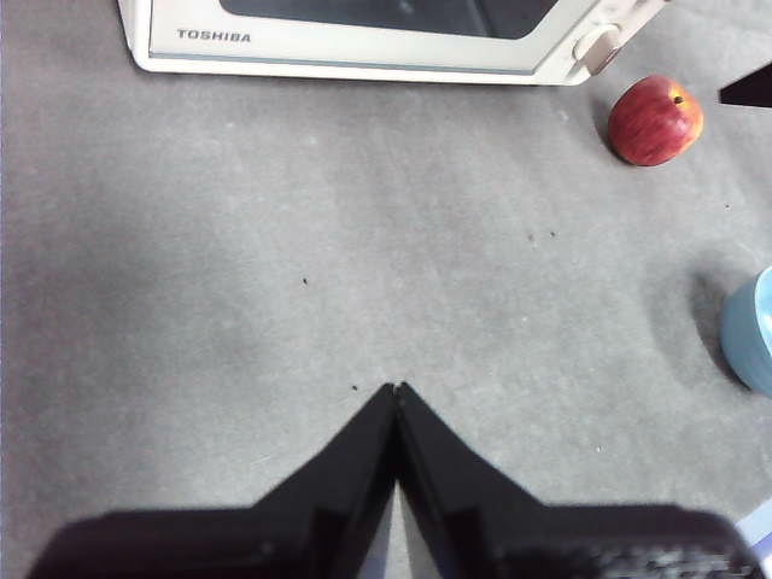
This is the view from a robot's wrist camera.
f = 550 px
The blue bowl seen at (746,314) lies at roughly 0.45 m from the camera.
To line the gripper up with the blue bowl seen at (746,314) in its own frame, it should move 0.28 m to the right and 0.10 m down.
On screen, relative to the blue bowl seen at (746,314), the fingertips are lower.
